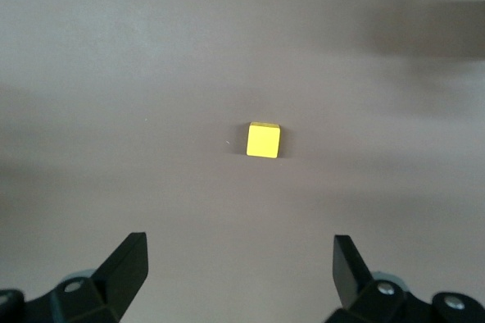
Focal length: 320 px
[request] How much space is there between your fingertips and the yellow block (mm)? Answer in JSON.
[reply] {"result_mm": 345}
